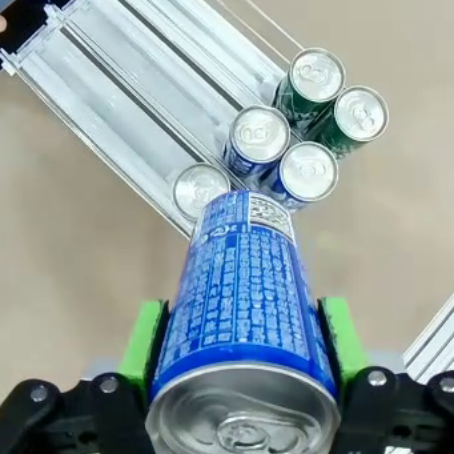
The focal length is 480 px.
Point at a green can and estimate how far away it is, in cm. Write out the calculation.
Location: (357, 119)
Edge pixels: (332, 107), (371, 140)
Size in the image = √((371 - 332)² + (140 - 107)²) = 51 px
Physical size ≈ 4.6 cm
Distance from the camera = focal length × physical size / size in the image = 480 × 4.6 / 51 = 43.3 cm
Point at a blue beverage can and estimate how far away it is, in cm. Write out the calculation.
Location: (260, 132)
Edge pixels: (231, 126), (279, 157)
Size in the image = √((279 - 231)² + (157 - 126)²) = 57 px
Physical size ≈ 4.9 cm
Distance from the camera = focal length × physical size / size in the image = 480 × 4.9 / 57 = 41.3 cm
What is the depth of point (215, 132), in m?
0.55
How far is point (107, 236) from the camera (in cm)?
52.1
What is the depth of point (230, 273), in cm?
13.9
